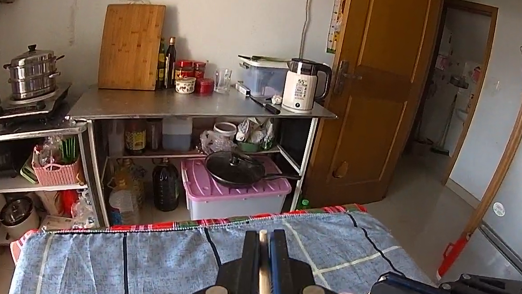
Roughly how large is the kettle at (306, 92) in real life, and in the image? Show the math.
Physical size: about 23.3 cm
Endpoints: (304, 111), (310, 60)
Size in pixels = sqrt((310 - 304)^2 + (111 - 60)^2) = 51 px
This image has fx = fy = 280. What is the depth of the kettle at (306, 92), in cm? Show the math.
Distance from the camera = focal length * physical size / size in pixels = 280 * 23.3 / 51 = 127.9 cm
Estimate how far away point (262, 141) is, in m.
1.576
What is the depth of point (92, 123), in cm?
90.0
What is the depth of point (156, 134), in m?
1.359
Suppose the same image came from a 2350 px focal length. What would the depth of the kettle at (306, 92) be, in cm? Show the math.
Distance from the camera = focal length * physical size / size in pixels = 2350 * 23.3 / 51 = 1073.6 cm
